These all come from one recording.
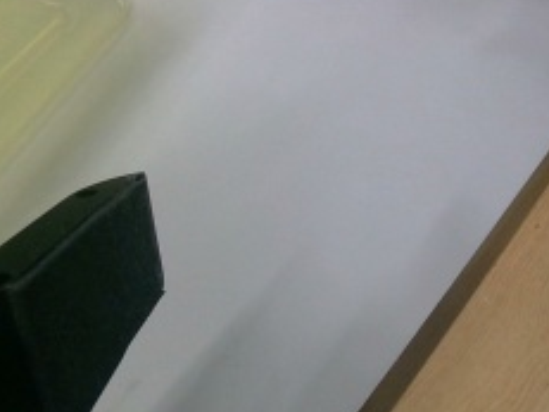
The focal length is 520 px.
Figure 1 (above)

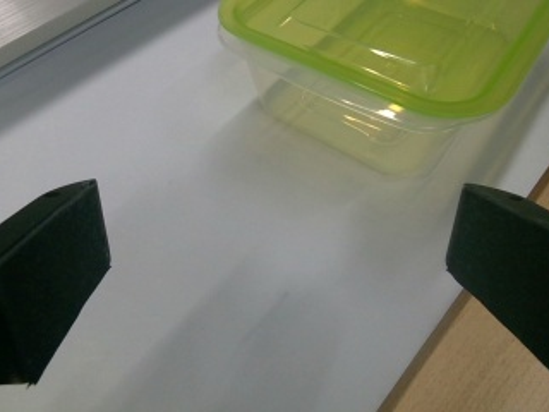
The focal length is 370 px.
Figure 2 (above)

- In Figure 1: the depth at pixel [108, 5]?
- 8.0 in
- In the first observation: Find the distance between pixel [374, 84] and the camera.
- 7.1 in
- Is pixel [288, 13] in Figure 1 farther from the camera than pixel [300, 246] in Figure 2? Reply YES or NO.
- YES
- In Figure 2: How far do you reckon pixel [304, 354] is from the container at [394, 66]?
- 6.1 in
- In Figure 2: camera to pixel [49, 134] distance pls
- 7.2 in
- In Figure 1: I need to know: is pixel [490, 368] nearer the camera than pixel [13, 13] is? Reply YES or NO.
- YES
